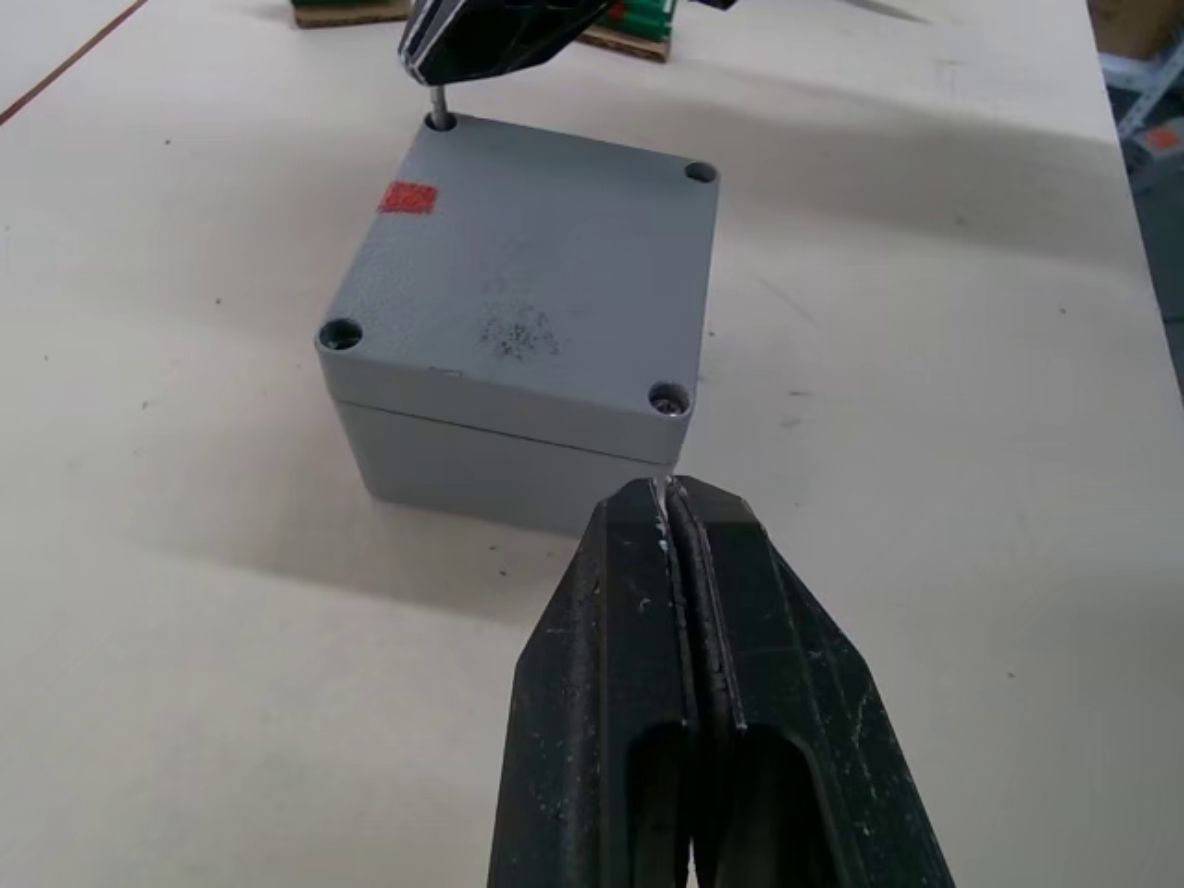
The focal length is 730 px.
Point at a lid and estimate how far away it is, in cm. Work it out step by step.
Pixel: (528, 278)
Opposite edges: (361, 250), (702, 316)
Size in the image = sqrt((702 - 361)**2 + (316 - 250)**2) = 347 px
Physical size ~ 7.0 cm
Depth = focal length * physical size / size in the image = 730 * 7.0 / 347 = 14.7 cm
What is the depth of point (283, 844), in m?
0.136
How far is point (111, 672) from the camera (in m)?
0.149
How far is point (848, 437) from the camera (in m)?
0.203
